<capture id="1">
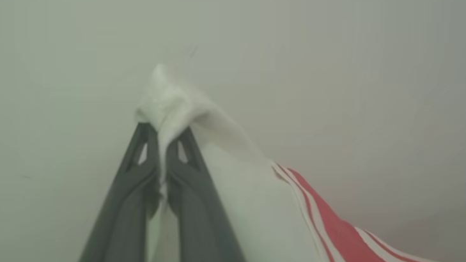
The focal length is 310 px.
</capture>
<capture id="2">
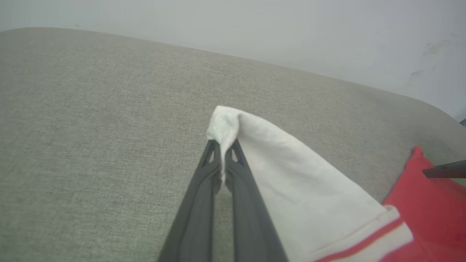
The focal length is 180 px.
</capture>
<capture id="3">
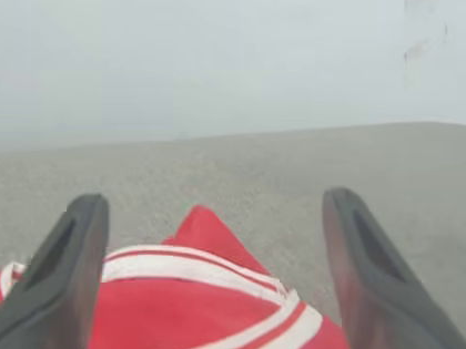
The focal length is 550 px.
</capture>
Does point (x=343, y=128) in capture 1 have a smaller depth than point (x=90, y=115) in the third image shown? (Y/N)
Y.
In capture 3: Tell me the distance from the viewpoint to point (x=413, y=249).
14 inches.
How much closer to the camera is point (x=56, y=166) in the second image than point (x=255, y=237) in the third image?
8 inches.
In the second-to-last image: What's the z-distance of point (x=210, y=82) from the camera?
10 inches.
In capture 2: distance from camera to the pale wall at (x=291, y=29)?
20 inches.
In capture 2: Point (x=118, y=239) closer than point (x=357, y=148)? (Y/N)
Y.
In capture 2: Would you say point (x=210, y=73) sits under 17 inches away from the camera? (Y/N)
Y.
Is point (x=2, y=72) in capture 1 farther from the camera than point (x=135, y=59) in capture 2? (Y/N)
N.
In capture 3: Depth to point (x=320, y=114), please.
29 inches.
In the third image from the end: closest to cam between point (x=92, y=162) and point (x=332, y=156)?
Point (x=92, y=162).
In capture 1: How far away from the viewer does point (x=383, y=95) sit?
11 inches.
